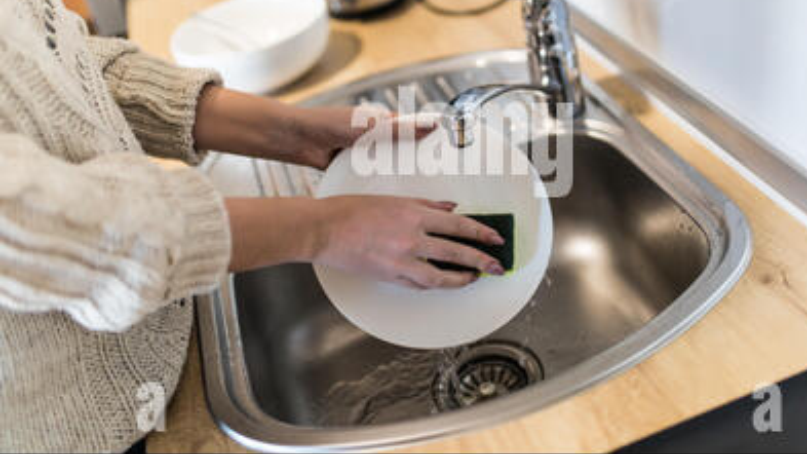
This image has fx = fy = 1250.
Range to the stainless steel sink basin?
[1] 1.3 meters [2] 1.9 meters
1
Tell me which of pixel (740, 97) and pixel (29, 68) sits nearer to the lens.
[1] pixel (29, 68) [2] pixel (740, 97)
1
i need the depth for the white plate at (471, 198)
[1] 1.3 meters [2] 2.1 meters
1
